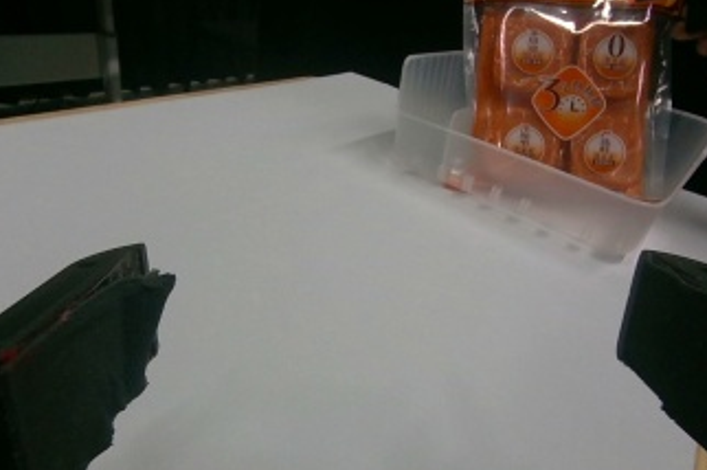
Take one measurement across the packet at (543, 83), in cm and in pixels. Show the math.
Real size ≈ 15.9 cm
Edges: (467, 77), (668, 95)
Size in the image = √((668 − 467)² + (95 − 77)²) = 202 px
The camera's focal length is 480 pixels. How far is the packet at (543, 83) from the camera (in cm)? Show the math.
Depth = focal length × real size / size in the image = 480 × 15.9 / 202 = 37.8 cm
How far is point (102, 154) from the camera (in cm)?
37.6
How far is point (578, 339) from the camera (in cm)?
27.5
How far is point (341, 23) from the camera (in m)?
1.34
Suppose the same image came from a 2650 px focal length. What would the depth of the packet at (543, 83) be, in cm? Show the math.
Depth = focal length × real size / size in the image = 2650 × 15.9 / 202 = 208.6 cm
